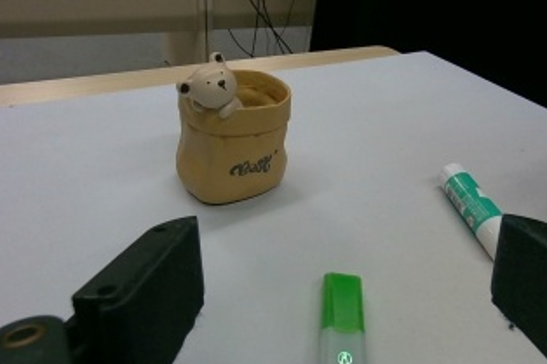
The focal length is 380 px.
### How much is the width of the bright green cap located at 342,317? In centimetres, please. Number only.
2.1

